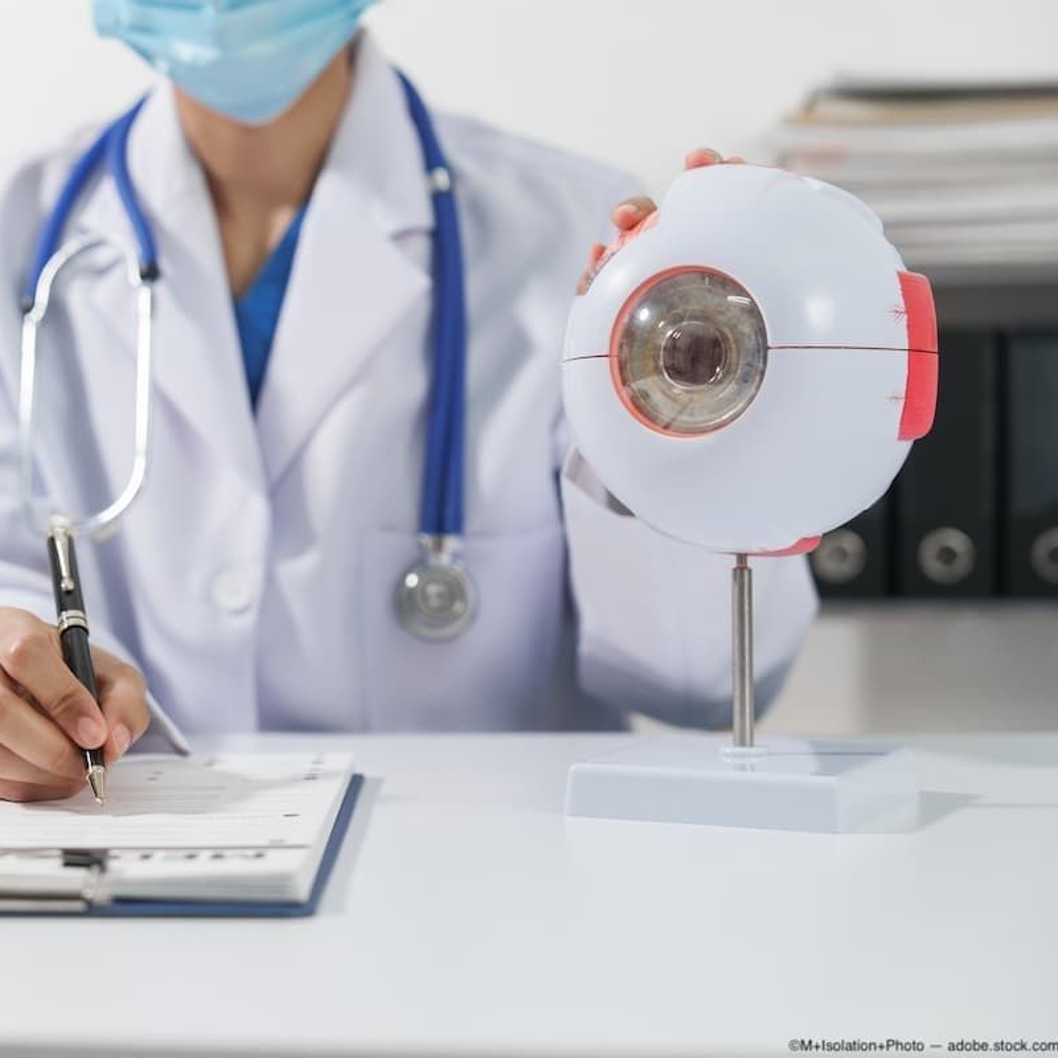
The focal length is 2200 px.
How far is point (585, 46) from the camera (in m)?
1.507
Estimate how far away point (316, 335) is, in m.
1.136
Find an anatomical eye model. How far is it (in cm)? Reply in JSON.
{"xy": [747, 437], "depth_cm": 73.3}
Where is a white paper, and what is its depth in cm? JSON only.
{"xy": [80, 820], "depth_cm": 73.9}
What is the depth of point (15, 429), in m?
1.172
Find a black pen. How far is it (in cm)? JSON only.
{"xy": [74, 636], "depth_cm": 83.0}
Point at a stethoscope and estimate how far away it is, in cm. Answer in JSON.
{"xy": [442, 491], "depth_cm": 110.5}
